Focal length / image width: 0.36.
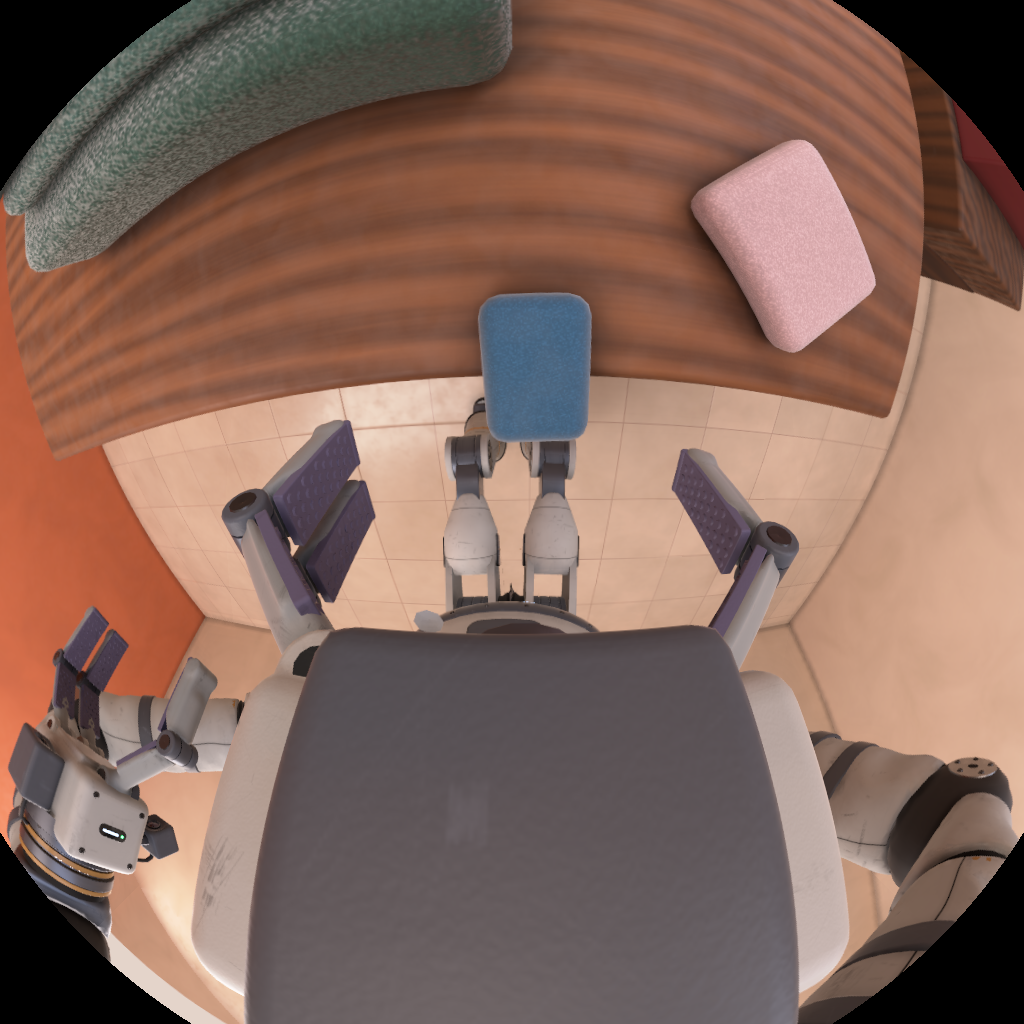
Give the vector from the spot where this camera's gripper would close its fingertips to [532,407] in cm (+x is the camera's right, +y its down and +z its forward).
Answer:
(1.4, -6.8, 15.6)

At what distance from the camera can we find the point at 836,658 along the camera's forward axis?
1346mm

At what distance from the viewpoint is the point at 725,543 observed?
9.6cm

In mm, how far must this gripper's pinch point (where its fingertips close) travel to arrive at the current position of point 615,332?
228

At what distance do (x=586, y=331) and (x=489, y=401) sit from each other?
98 millimetres

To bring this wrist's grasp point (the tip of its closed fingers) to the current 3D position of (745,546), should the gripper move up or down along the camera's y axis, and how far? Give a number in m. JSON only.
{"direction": "down", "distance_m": 0.027}

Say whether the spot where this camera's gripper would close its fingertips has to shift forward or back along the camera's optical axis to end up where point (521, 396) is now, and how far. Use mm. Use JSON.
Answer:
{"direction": "forward", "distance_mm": 150}

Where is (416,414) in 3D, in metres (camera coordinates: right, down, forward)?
(-0.299, -0.306, 1.087)

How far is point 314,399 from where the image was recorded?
41.04 inches

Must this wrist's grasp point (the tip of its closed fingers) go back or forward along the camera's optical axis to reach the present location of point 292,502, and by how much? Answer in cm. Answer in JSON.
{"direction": "back", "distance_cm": 4.6}

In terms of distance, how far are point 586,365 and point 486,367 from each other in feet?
0.262

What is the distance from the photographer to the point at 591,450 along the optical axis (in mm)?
1158

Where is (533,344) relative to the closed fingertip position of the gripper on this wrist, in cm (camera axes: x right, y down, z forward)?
(1.3, -11.0, 12.4)

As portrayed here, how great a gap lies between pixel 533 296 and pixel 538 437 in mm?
119

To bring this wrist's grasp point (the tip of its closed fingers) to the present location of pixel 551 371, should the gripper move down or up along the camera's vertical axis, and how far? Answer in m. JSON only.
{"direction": "up", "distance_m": 0.093}

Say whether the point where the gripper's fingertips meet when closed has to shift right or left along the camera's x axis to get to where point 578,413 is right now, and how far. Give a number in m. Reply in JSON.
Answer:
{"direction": "right", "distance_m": 0.052}

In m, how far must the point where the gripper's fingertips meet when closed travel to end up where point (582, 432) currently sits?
0.193

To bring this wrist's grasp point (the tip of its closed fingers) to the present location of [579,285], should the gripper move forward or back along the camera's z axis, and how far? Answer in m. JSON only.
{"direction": "forward", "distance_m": 0.131}

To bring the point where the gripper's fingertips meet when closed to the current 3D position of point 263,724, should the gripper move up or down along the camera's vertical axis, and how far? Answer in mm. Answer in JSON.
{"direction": "down", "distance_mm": 44}

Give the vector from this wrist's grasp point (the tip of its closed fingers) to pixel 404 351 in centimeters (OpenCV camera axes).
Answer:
(-10.1, -12.9, 16.8)
